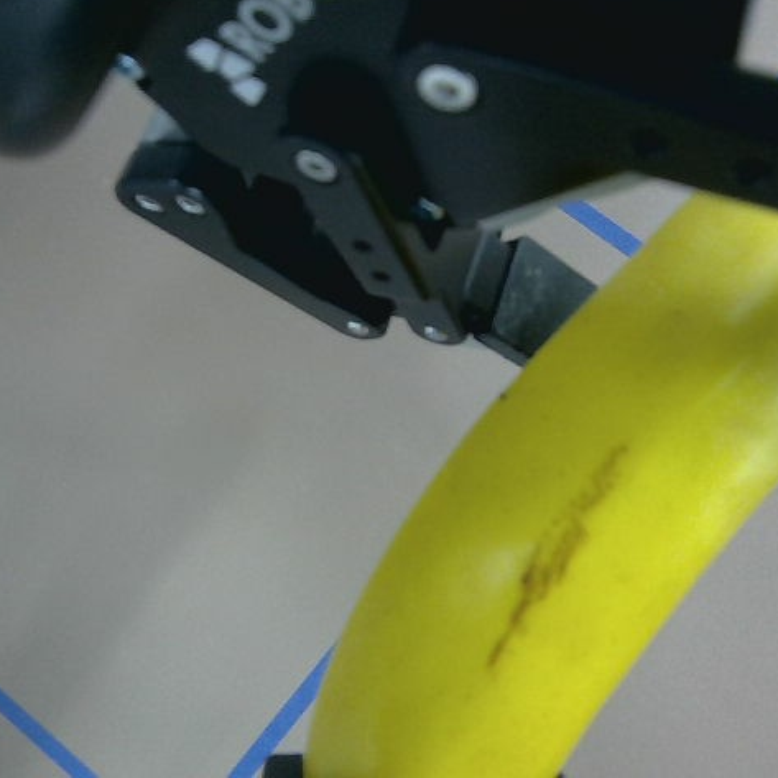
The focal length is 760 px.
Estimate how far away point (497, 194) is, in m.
0.101
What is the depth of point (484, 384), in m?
0.389
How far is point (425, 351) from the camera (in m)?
0.393
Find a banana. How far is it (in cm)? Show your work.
Pixel: (599, 486)
Opposite edges: (487, 413), (696, 578)
Size in pixels = √((696 - 487)² + (578 - 413)²) = 266 px
True size ≈ 4.2 cm
Depth = focal length · true size / size in pixels = 760 · 4.2 / 266 = 12.0 cm
